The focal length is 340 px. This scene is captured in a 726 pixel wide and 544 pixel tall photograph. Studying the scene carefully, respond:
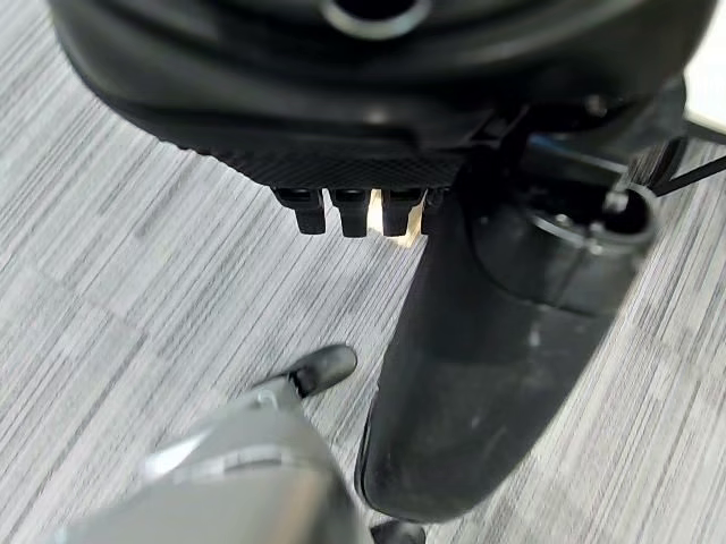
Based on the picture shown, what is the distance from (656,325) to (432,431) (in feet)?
2.818

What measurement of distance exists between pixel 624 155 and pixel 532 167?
0.041 feet

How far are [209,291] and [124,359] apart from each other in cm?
16.6

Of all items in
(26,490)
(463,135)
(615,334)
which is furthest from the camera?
(615,334)

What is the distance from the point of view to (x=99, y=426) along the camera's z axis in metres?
0.534

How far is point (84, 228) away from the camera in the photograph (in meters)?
0.563

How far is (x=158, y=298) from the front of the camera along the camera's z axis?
569mm

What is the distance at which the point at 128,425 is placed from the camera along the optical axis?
1.772 ft

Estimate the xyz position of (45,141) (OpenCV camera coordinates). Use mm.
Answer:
(-562, -241, 567)

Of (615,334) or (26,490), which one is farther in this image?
(615,334)

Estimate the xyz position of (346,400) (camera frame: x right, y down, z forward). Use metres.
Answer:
(-0.060, 0.203, 0.599)

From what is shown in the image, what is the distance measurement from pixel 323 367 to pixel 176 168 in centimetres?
43.1

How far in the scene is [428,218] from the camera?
142mm

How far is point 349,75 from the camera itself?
0.046 metres

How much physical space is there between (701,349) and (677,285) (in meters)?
0.145

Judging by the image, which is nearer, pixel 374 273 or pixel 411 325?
pixel 411 325

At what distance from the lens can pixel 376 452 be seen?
0.083m

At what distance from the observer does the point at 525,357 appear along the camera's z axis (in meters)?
0.057

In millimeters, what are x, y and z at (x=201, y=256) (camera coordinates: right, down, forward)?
(-307, -47, 587)

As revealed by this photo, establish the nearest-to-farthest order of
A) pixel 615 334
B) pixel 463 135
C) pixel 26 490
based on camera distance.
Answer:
1. pixel 463 135
2. pixel 26 490
3. pixel 615 334

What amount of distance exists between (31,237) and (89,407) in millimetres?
291

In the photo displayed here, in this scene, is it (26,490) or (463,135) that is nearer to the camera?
(463,135)

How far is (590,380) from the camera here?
0.676 meters
